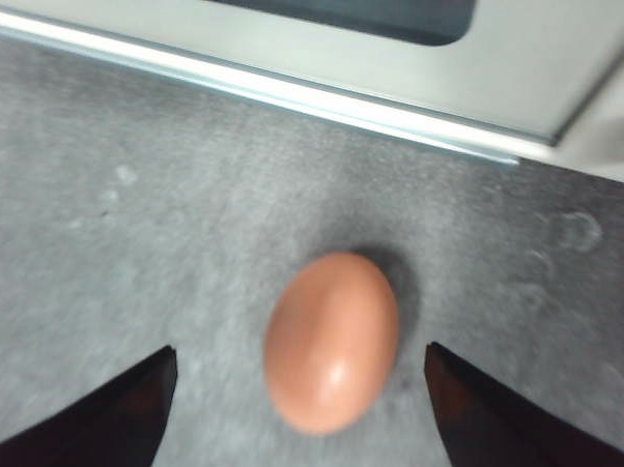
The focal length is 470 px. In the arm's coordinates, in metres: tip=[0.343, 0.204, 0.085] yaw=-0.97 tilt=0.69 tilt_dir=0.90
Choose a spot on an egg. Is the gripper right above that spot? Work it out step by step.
Egg: at (332, 341)
Spot straight below the gripper: (320, 362)
Gap right in the image ≈ 0.004 m
Gap up in the image ≈ 0.007 m
Image right, in the arm's axes = (cos(yaw), sin(yaw)) = (cos(-0.97), sin(-0.97)) = (0.565, -0.825)
Image up, in the arm's axes = (-sin(yaw), cos(yaw)) = (0.825, 0.565)
Move = gap right · image right + gap up · image up = 0.004 · (0.565, -0.825) + 0.007 · (0.825, 0.565) = (0.008, 0.001) m
New position = tip + move = (0.343, 0.204) + (0.008, 0.001) = (0.351, 0.205) m
Length of the move = √(0.008² + 0.001²) = 0.008 m
Lined up (within 0.02 m)? 0.008 < 0.02, so yes
